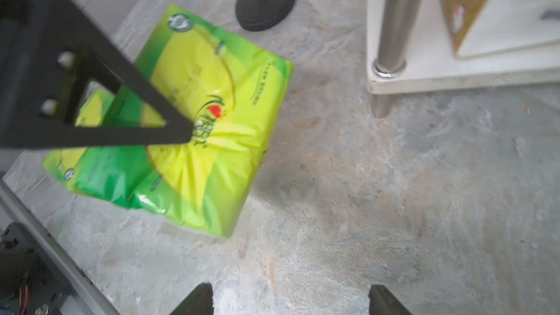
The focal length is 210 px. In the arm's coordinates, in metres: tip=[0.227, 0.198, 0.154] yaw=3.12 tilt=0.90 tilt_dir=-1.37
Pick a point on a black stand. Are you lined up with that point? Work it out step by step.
Black stand: pixel (265, 1)
Spot straight below the gripper: (328, 279)
Error right in the picture ~ -0.083 m
Error up in the picture ~ 0.419 m
Picture right, in the arm's axes = (cos(yaw), sin(yaw)) = (cos(3.12), sin(3.12)) = (-1.000, 0.022)
Picture up, in the arm's axes = (-sin(yaw), cos(yaw)) = (-0.022, -1.000)
Move = error right * picture right + error up * picture up = -0.083 * (-1.000, 0.022) + 0.419 * (-0.022, -1.000) = (0.074, -0.421) m
New position = tip + move = (0.227, 0.198) + (0.074, -0.421) = (0.301, -0.223) m
Distance to move = sqrt(0.074**2 + (-0.421)**2) = 0.427 m
Lined up (within 0.02 m)? 0.427 >= 0.02, so no
